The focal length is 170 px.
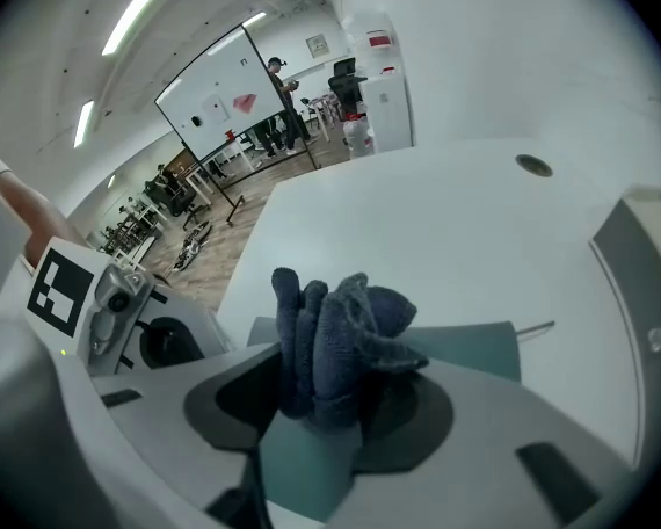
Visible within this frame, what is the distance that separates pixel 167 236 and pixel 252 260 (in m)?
4.20

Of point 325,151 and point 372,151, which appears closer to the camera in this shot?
point 372,151

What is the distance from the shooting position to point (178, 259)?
1.90m

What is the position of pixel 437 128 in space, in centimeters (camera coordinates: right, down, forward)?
(54.2, -66.3, 65.8)

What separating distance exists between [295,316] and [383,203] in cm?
18.6

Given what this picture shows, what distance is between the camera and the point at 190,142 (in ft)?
4.15

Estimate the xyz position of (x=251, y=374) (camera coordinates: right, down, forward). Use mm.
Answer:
(-37, 52, 71)

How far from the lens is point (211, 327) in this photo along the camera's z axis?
12.7 cm

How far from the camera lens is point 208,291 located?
140.3 centimetres

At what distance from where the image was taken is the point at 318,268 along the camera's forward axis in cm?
19.3

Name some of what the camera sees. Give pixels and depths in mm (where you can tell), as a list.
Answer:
- notebook [474, 346]
- cloth [335, 337]: 80 mm

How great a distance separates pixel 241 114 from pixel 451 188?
72.45 inches

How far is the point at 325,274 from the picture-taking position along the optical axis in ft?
0.61

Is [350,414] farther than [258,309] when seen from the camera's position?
No

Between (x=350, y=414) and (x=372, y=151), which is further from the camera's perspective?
(x=372, y=151)

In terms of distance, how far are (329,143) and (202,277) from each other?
8.421 feet

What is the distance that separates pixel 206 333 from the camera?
0.401 feet

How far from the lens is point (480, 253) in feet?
0.46
